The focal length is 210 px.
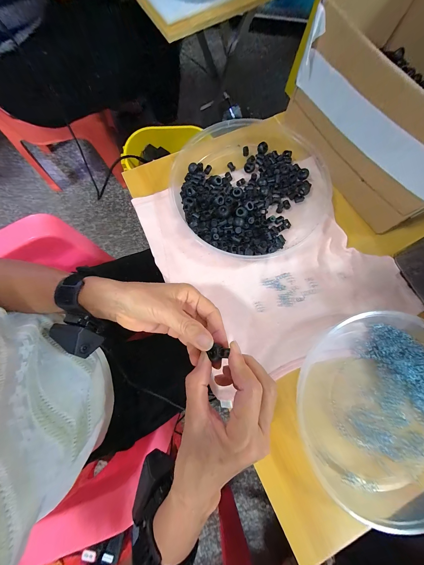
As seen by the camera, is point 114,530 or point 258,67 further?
point 258,67

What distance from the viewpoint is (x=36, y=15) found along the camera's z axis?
0.432 metres

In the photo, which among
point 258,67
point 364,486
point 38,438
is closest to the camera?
point 38,438

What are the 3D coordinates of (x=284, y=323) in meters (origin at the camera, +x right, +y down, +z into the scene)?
(0.104, 0.059, 0.296)

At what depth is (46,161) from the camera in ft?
3.019

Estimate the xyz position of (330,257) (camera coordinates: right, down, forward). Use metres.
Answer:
(0.184, -0.039, 0.320)

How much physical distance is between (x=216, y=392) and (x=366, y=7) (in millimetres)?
561

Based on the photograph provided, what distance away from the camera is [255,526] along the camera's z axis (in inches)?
27.15

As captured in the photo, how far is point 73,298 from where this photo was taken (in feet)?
0.783

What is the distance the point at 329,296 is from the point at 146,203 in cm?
31.8

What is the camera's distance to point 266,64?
0.770m

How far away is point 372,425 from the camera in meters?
0.265

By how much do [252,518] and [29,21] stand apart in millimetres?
1463

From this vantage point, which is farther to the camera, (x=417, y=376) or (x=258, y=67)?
(x=258, y=67)

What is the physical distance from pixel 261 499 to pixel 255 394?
0.850 metres

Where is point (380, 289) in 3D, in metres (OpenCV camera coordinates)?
(0.254, 0.010, 0.309)

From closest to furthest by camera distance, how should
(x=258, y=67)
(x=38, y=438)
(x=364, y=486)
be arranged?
1. (x=38, y=438)
2. (x=364, y=486)
3. (x=258, y=67)

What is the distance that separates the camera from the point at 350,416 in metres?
0.266

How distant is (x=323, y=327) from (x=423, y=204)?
198 mm

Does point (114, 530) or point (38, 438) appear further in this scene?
point (114, 530)

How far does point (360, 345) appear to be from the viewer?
28.6 cm

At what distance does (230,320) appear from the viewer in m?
0.296

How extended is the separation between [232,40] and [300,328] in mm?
916
